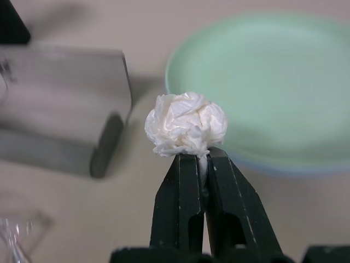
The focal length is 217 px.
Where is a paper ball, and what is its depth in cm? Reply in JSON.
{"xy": [185, 124], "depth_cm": 8.4}
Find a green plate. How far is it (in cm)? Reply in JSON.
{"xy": [273, 82], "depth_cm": 19.5}
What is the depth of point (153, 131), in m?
0.091
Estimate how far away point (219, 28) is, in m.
0.214
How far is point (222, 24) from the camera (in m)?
0.214
